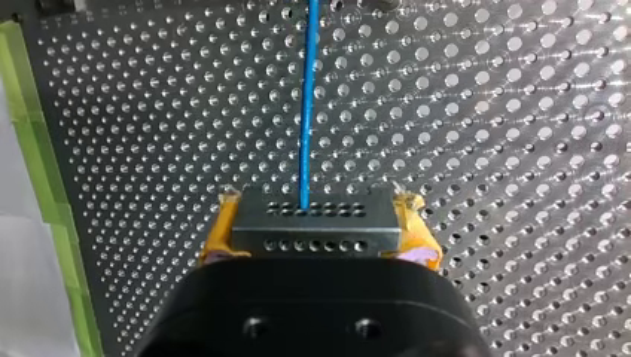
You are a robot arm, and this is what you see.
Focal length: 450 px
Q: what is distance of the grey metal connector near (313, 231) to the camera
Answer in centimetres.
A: Around 10.9 cm.
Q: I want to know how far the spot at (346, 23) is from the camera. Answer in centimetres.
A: It's roughly 33.3 cm from the lens.
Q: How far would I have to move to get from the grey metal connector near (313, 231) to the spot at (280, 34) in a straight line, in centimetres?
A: 28.6 cm or so.
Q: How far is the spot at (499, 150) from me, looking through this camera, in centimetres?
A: I'd say 33.9 cm.
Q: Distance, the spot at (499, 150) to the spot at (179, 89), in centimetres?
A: roughly 27.7 cm
